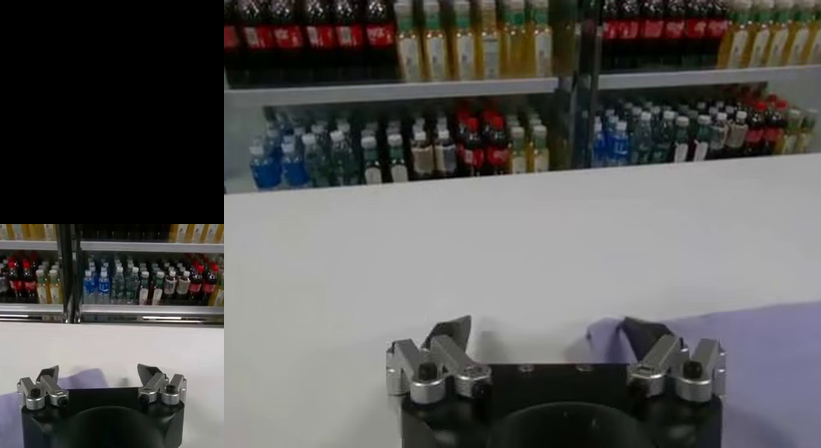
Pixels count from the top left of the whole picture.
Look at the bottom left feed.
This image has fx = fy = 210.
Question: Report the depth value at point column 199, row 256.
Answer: 47.9 inches

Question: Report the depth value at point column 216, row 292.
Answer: 45.2 inches

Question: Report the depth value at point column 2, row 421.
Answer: 7.2 inches

